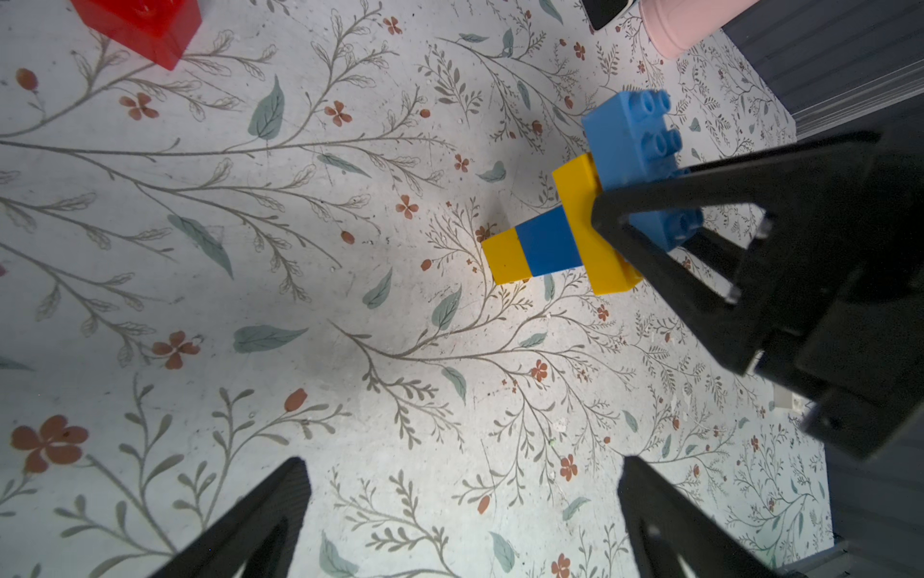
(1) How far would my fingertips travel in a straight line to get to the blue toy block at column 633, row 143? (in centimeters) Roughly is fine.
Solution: 12
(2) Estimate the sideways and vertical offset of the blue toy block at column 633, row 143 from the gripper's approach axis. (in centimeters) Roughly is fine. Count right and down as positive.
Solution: (6, -8)
